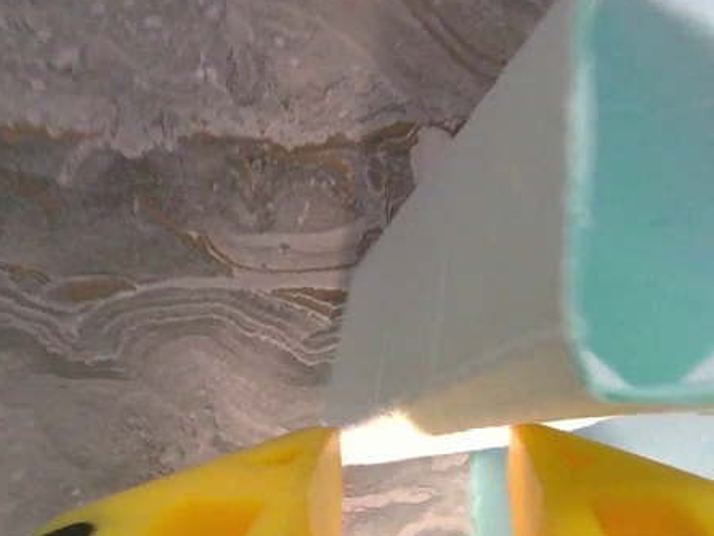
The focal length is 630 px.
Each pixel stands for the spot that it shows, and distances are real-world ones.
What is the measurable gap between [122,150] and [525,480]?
0.380 ft

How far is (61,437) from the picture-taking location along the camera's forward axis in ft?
0.43

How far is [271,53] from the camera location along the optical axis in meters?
0.17

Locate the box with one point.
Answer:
[454,304]

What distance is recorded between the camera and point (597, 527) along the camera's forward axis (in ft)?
0.20

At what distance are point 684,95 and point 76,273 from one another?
123mm

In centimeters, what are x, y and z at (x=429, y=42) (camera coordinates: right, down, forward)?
(2.2, -6.8, 18.4)

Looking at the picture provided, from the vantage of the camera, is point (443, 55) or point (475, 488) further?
point (443, 55)

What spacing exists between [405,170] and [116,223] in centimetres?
7.3

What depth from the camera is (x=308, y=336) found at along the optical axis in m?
0.15

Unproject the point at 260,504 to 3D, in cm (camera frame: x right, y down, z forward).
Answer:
(-1.0, 2.6, 7.2)

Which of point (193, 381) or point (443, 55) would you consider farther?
point (443, 55)

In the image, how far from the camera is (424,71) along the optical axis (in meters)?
0.18

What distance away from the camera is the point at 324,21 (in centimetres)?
17.4

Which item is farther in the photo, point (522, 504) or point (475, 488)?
point (475, 488)

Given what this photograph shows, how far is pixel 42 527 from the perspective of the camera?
0.13 m

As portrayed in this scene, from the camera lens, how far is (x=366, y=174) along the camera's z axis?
0.17 metres

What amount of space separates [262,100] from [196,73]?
17 millimetres
